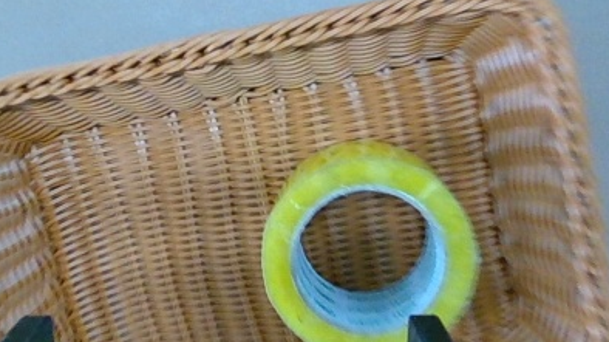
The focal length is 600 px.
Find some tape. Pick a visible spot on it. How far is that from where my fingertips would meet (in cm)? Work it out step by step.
Where the fingertips would meet: at (233, 329), depth ≈ 16.4 cm
Tape: at (356, 327), depth ≈ 29.6 cm
Ahead = object depth - fingertip depth = 29.6 - 16.4 = 13.2 cm
Right of the fingertips ≈ 5.3 cm
Down from the fingertips ≈ 4.9 cm
Distance = √(ahead² + right² + down²) = √(13.2² + 5.3² + 4.9²) = 15.0 cm
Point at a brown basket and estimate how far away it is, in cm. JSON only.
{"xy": [99, 195], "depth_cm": 36.8}
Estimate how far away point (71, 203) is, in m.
0.37
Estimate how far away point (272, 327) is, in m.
0.37
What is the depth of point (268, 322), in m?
0.37
